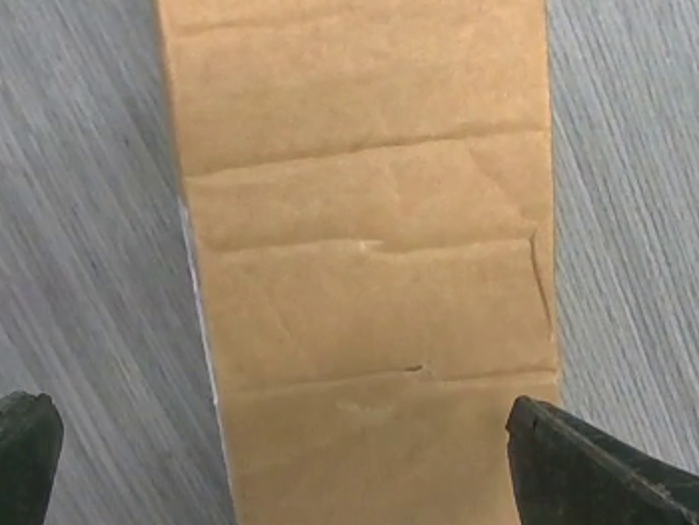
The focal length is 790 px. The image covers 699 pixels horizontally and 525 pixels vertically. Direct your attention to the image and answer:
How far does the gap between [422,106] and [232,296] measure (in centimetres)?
5.1

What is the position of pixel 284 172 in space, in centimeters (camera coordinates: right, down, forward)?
(-1.2, -1.7, 15.0)

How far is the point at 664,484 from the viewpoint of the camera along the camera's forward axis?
0.328ft

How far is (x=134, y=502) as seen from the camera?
0.240 m

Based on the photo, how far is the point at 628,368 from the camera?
9.35 inches

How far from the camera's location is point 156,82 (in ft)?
0.715

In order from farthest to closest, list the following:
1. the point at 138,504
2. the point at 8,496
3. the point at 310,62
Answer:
the point at 138,504, the point at 310,62, the point at 8,496

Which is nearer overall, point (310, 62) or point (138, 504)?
point (310, 62)

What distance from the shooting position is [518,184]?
6.09 inches

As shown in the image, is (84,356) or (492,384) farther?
(84,356)

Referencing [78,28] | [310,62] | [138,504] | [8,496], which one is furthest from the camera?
[138,504]

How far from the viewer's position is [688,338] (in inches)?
9.31

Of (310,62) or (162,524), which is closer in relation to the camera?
(310,62)

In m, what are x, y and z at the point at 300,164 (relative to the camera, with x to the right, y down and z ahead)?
(-0.009, -0.018, 0.150)

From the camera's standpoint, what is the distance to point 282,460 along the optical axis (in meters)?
0.159

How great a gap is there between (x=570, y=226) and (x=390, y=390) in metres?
0.096

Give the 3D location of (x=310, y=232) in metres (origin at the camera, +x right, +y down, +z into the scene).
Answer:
(-0.008, -0.006, 0.152)

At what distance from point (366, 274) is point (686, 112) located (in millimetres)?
121

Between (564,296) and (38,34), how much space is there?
16.5 cm

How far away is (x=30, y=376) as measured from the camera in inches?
9.12

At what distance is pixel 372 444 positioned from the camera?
0.160 m

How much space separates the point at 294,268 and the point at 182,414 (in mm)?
102
